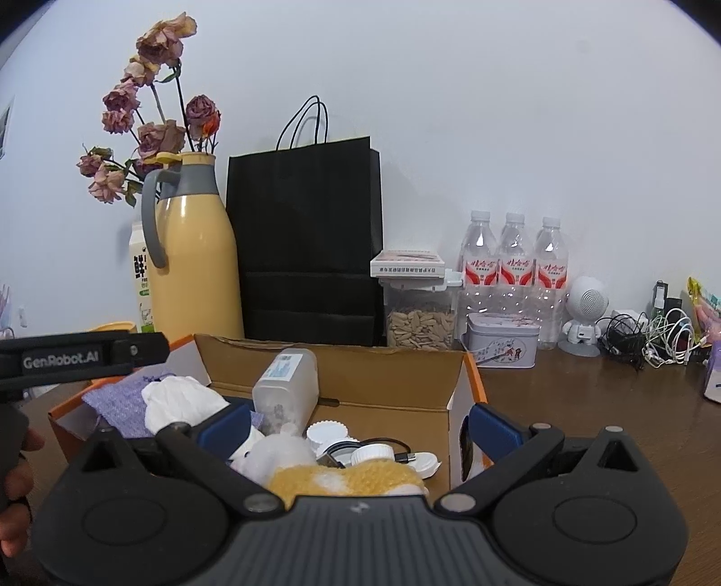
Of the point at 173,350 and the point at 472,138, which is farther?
the point at 472,138

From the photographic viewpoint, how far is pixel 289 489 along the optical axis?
0.530 feet

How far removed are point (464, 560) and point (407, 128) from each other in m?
0.606

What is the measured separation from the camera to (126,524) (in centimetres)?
4.0

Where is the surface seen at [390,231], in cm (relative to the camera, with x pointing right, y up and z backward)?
(5.2, 16.4, -56.8)

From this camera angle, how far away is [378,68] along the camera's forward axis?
0.481m

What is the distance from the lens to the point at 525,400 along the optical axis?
1.181 feet

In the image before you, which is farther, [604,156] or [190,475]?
[604,156]

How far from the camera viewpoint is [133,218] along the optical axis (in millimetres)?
666

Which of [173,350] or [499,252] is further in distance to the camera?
[499,252]

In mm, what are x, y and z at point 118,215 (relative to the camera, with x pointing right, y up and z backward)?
(-637, 290, -675)

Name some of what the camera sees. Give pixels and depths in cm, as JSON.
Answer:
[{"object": "cardboard box", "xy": [361, 365], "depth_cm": 34.5}]

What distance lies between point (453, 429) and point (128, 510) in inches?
11.29

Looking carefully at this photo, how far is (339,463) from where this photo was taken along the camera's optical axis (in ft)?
0.685

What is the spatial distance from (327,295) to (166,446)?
1.417 feet

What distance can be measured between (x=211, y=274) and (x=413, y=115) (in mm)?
428

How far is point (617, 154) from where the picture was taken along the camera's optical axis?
0.430m

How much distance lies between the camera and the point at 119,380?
261 mm
